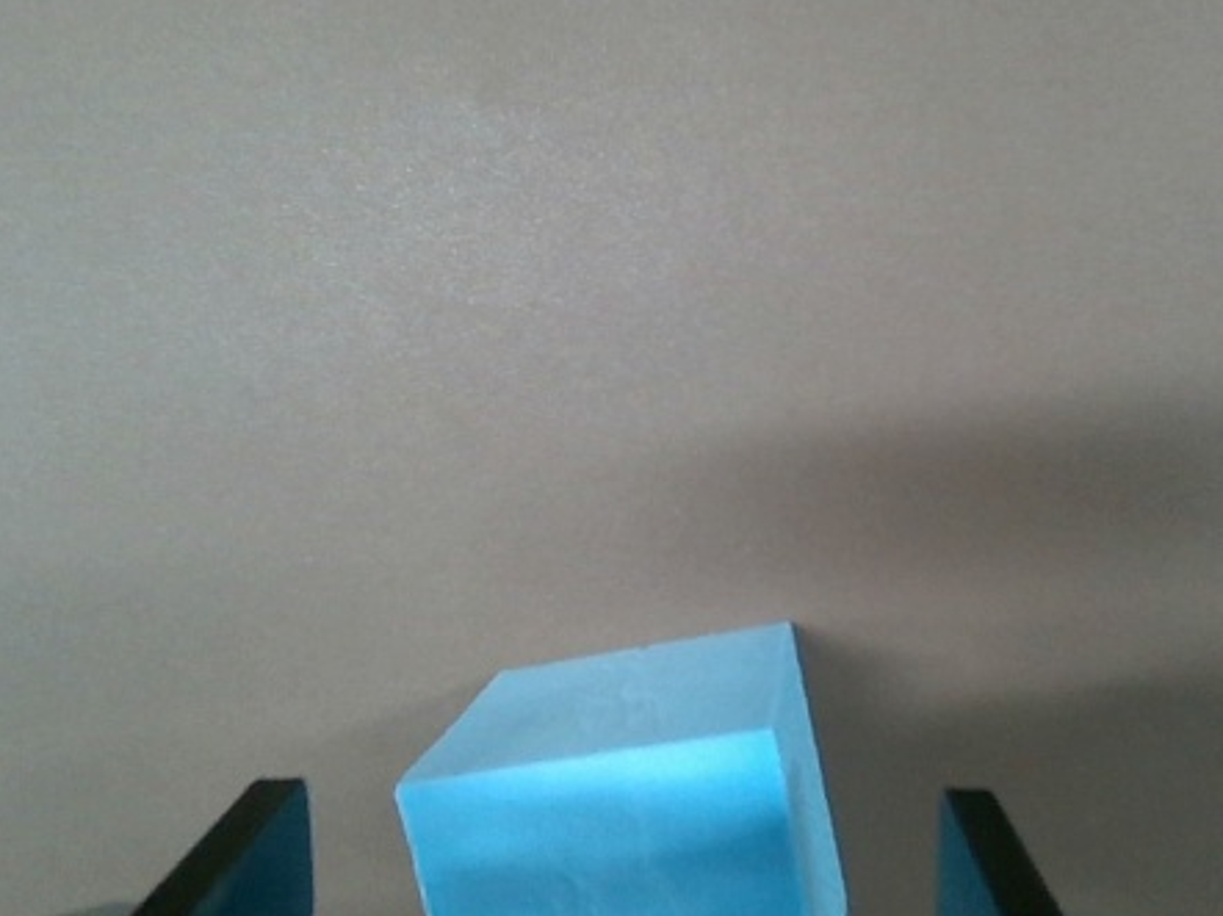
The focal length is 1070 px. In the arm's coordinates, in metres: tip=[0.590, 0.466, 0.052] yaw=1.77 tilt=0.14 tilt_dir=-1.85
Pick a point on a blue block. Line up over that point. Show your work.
Blue block: pixel (621, 828)
Spot straight below the gripper: (633, 809)
Error right in the image ≈ 0.001 m
Error up in the image ≈ 0.006 m
Image right, in the arm's axes = (cos(yaw), sin(yaw)) = (cos(1.77), sin(1.77)) = (-0.198, 0.980)
Image up, in the arm's axes = (-sin(yaw), cos(yaw)) = (-0.980, -0.198)
Move = error right * image right + error up * image up = 0.001 * (-0.198, 0.980) + 0.006 * (-0.980, -0.198) = (-0.006, 0.000) m
Target = tip + move = (0.590, 0.466) + (-0.006, 0.000) = (0.584, 0.466) m
Distance to move = sqrt((-0.006)^2 + 0.000^2) = 0.006 m
Already lined up (within 0.02 m)? 0.006 < 0.02, so yes
